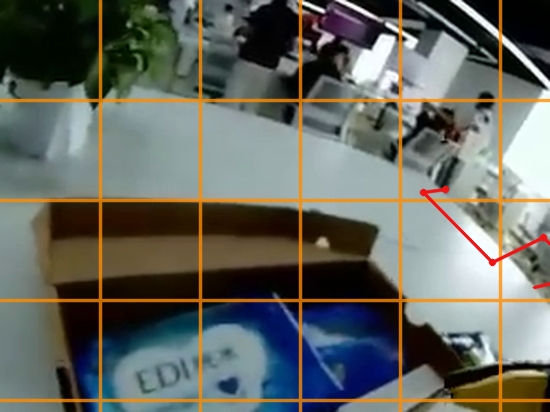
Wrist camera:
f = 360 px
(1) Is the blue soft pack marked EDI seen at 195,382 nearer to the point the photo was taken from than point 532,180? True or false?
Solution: True.
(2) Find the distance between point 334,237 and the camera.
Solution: 39.8 cm.
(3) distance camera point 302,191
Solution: 68.5 cm.
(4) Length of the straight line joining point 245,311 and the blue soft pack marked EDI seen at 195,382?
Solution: 7.1 cm.
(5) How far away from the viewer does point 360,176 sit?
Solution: 92.9 cm.
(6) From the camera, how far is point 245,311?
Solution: 26.4 cm.
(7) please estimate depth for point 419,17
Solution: 559.4 cm.
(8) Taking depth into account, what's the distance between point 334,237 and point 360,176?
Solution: 56.6 cm.
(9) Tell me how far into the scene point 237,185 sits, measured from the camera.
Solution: 60.9 cm.
